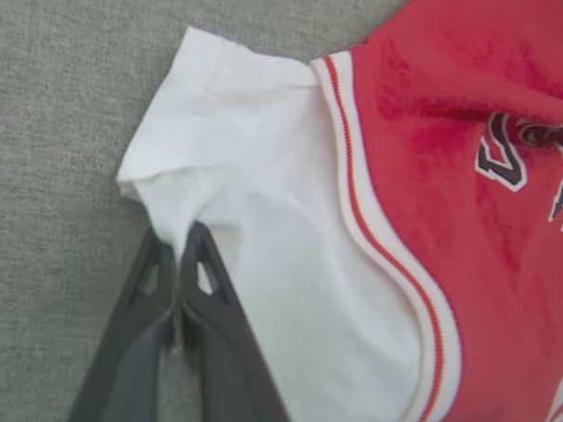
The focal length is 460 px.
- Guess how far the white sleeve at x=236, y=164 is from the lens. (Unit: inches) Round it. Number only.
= 6
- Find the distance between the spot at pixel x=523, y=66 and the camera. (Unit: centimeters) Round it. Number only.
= 24
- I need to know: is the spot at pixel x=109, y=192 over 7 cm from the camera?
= yep
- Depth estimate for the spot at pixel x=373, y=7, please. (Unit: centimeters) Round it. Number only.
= 20
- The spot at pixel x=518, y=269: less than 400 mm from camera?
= yep
